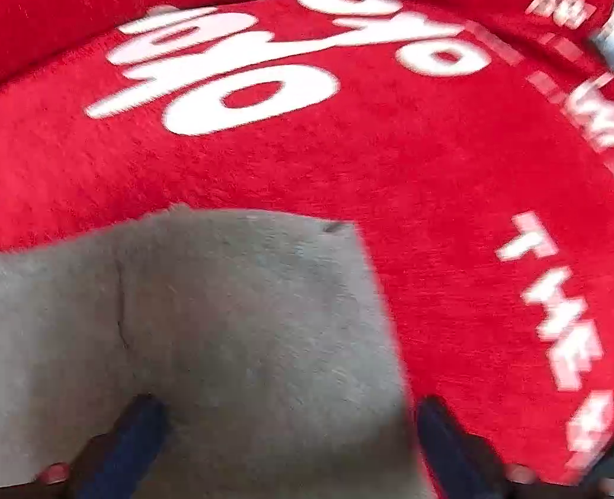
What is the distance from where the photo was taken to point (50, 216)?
0.173 m

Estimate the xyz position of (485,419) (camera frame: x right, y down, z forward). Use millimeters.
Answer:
(82, 74, 138)

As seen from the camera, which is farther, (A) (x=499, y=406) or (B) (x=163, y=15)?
(B) (x=163, y=15)

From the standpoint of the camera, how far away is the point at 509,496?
0.059 metres

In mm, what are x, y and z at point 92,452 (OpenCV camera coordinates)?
(-55, 50, 71)

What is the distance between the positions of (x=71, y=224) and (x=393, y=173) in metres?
0.180

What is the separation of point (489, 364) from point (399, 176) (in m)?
0.110

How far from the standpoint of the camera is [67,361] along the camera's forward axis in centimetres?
11.5

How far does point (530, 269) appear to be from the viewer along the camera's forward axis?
0.179m

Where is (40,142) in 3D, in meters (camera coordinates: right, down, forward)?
(-0.188, -0.084, 0.205)

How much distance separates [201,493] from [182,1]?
1.279 ft

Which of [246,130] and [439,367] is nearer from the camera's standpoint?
[439,367]

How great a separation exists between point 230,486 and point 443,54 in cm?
35.9

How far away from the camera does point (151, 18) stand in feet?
0.942

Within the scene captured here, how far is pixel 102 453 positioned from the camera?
0.072 m

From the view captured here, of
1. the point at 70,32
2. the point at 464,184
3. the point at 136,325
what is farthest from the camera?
the point at 70,32

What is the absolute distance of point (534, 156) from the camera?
0.760 feet

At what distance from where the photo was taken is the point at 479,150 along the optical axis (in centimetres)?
22.2

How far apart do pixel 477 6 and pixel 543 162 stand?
1.053ft

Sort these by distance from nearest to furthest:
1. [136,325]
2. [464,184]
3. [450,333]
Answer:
[136,325] → [450,333] → [464,184]

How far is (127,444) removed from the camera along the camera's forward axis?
0.081 m

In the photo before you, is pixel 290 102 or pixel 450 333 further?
pixel 290 102

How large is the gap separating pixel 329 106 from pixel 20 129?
0.783ft
